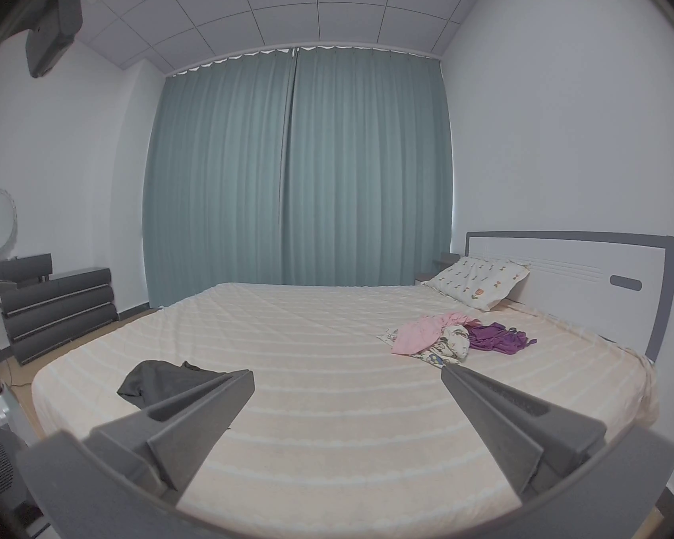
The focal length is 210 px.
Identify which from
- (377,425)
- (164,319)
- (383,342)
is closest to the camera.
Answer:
(377,425)

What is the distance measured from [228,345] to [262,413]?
34.2 cm

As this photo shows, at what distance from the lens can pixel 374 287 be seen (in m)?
1.527

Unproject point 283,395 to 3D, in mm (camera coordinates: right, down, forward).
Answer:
(-127, 294, 432)

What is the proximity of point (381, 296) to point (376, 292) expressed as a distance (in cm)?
9.3

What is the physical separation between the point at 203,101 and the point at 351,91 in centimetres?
159.6

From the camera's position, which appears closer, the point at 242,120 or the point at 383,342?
the point at 383,342

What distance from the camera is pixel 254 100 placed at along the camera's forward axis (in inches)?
64.14

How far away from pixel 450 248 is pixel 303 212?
1459 mm

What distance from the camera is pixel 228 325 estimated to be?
2.595ft

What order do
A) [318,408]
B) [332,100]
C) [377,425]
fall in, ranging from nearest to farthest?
[377,425] → [318,408] → [332,100]

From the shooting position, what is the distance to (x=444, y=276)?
1.423 metres

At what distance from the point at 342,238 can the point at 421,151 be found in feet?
3.744

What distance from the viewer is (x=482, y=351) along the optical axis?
582 mm

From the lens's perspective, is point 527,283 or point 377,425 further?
point 527,283

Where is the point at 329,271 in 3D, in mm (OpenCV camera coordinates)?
(-67, 19, 1892)

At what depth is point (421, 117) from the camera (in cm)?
166.5

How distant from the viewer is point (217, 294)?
1.221 metres

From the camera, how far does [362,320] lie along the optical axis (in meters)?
0.896

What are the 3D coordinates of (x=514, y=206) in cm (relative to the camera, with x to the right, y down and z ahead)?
(112.8, -40.1, 102.3)

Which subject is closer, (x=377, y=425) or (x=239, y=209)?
(x=377, y=425)

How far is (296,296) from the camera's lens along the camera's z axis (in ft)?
4.170

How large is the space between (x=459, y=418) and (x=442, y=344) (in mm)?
260
